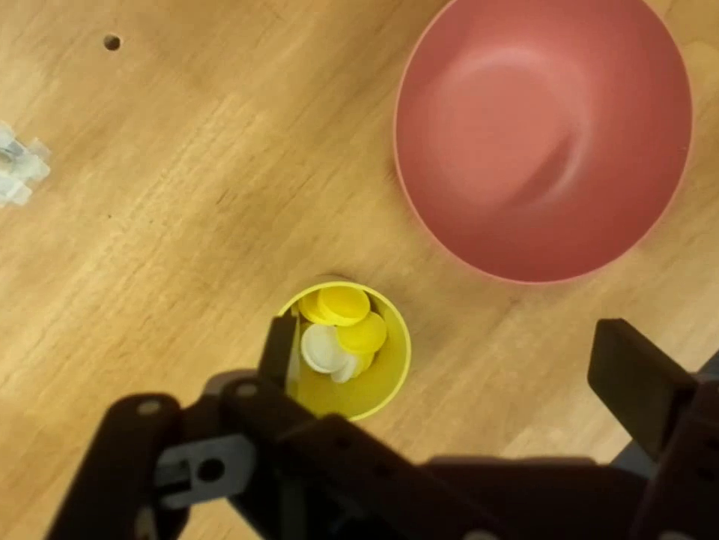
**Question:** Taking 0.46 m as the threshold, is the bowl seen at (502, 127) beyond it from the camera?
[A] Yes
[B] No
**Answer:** B

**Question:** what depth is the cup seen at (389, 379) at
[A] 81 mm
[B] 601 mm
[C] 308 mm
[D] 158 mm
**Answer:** C

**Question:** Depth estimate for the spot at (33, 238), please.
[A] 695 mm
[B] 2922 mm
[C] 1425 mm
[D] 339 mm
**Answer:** D

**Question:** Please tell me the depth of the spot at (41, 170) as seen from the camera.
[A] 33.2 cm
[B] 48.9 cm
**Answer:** A

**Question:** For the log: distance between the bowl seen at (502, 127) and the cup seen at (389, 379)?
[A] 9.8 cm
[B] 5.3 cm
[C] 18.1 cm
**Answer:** C

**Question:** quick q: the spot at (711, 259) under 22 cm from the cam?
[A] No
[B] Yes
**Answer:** A

